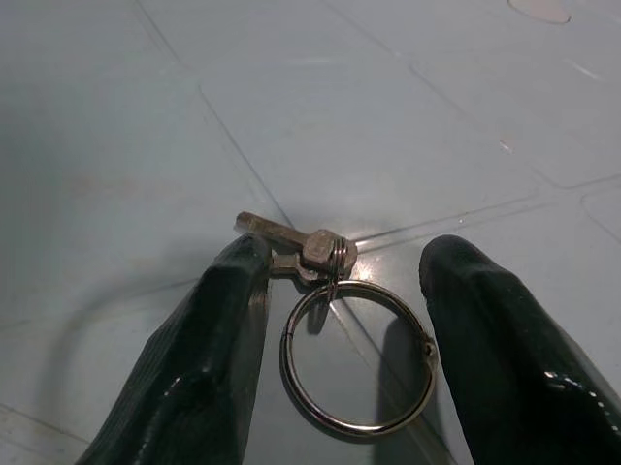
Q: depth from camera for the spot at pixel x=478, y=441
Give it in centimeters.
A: Looks like 7.4 centimeters.
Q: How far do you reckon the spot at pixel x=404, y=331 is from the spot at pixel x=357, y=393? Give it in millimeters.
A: ~23 millimeters
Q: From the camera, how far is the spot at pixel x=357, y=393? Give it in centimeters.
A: About 10.0 centimeters.
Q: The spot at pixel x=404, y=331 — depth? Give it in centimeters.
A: 11.2 centimeters or so.
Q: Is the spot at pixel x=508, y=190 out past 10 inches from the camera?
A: no
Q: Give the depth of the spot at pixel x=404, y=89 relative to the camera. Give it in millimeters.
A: Estimated at 207 millimeters.
